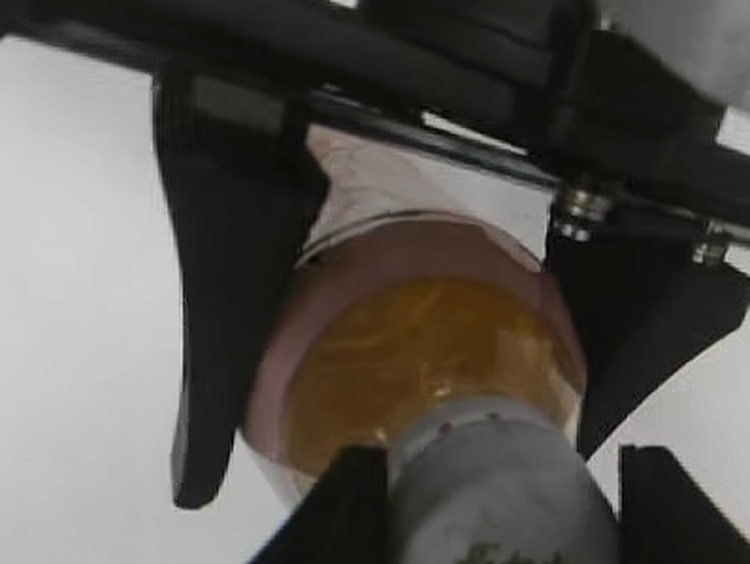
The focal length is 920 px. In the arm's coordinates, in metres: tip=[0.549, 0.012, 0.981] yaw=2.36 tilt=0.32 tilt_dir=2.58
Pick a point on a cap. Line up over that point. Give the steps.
Cap: at (504, 555)
Going straight down, the gripper lands at: (506, 522)
Gap right in the image: about -0.005 m
Gap up in the image: about 0.004 m
Image right, in the arm's axes = (cos(yaw), sin(yaw)) = (cos(2.36), sin(2.36)) = (-0.710, 0.704)
Image up, in the arm's axes = (-sin(yaw), cos(yaw)) = (-0.704, -0.710)
Move = gap right * image right + gap up * image up = -0.005 * (-0.710, 0.704) + 0.004 * (-0.704, -0.710) = (0.001, -0.006) m
Target = tip + move = (0.549, 0.012) + (0.001, -0.006) = (0.550, 0.006) m
Length of the move = sqrt(0.001^2 + (-0.006)^2) = 0.006 m
Lined up already (within 0.02 m)? 0.006 < 0.02, so yes
